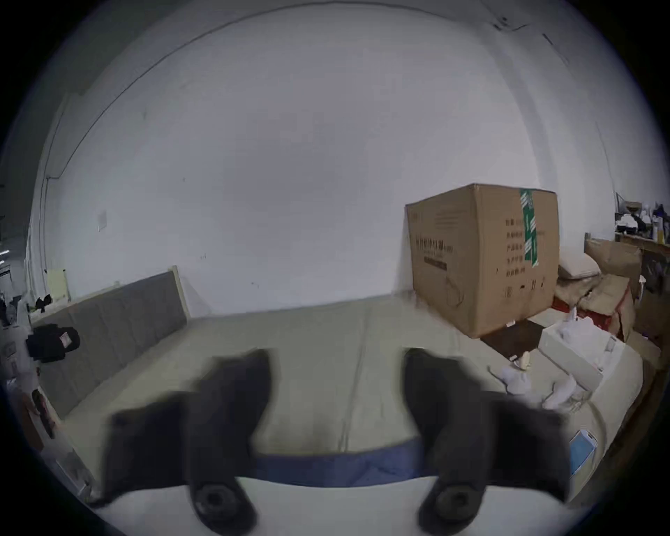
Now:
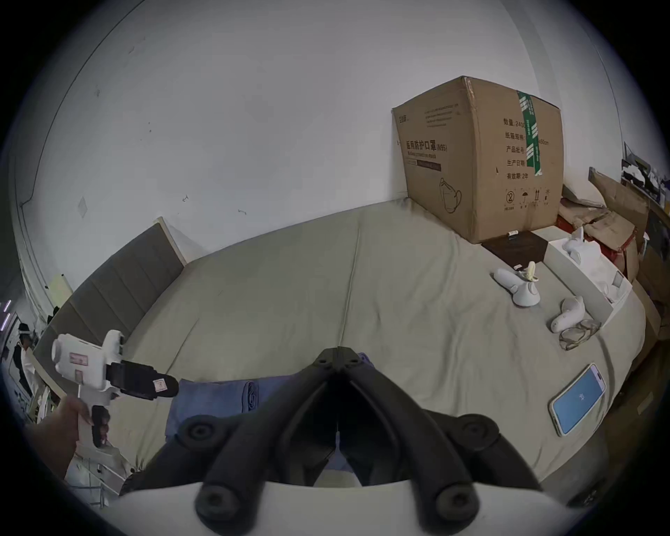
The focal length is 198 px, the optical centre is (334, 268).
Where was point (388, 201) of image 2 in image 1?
[394, 294]
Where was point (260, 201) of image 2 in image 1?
[274, 279]
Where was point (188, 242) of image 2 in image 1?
[196, 298]
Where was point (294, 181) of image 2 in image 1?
[309, 266]
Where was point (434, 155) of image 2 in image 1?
[441, 255]
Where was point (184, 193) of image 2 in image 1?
[202, 251]
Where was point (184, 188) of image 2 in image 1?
[203, 247]
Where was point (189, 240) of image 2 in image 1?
[197, 296]
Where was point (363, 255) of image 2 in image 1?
[369, 349]
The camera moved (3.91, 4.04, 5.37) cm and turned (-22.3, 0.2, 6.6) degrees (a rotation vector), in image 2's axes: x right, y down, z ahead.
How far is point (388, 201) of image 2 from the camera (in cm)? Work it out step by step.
In image 1: (394, 294)
Lens distortion: small
Corrected for the turn = (394, 294) rotated by (22.3, -0.2, -6.6) degrees = (393, 208)
Shift in y = 208 - 201 = 7 px, too small to triangulate
Depth by eye ≈ 99.3 cm
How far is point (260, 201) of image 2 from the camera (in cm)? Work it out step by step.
In image 1: (274, 279)
Lens distortion: small
Corrected for the turn = (274, 279) rotated by (22.3, -0.2, -6.6) degrees = (267, 207)
Shift in x = 267 - 260 = 7 px, too small to triangulate
Depth by eye ≈ 99.6 cm
